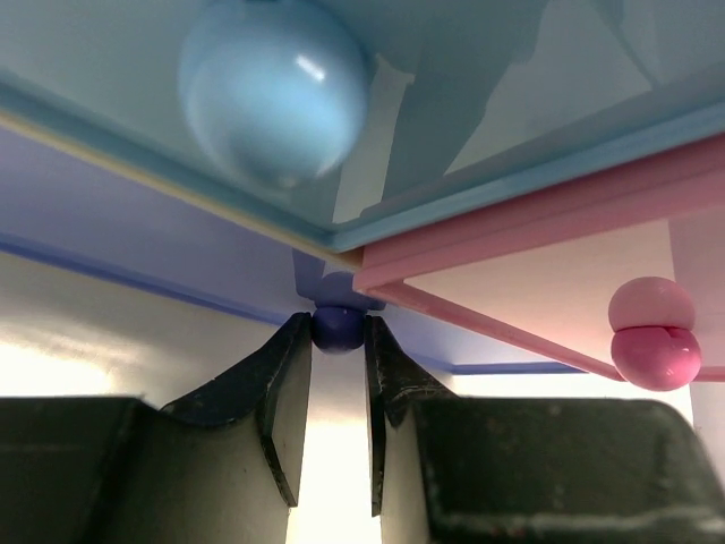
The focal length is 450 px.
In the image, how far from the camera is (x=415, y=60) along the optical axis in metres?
0.047

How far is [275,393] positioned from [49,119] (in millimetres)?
61

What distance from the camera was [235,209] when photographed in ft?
0.250

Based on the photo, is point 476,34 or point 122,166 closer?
point 476,34

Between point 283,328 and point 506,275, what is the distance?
64mm

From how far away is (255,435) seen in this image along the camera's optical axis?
77mm

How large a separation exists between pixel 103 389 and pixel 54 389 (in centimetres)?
1.3

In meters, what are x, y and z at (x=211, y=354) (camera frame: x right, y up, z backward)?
(-0.051, -0.028, -0.159)

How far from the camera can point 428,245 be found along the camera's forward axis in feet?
0.269

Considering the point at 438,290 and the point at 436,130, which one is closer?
the point at 436,130

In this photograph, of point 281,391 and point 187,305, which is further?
point 187,305

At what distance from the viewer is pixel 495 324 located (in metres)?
0.127

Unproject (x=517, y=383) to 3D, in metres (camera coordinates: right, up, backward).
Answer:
(0.098, -0.064, -0.265)

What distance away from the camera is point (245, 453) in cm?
6.9

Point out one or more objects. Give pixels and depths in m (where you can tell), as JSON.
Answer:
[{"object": "darker blue drawer", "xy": [147, 227]}, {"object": "pink drawer", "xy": [544, 272]}, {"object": "dark blue knob", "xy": [338, 325], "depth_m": 0.145}, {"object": "light blue drawer", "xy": [476, 68], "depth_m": 0.047}]

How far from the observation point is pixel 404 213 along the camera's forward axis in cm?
7.7

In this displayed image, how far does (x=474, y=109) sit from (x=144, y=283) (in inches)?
5.04

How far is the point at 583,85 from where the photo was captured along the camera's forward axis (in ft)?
0.157
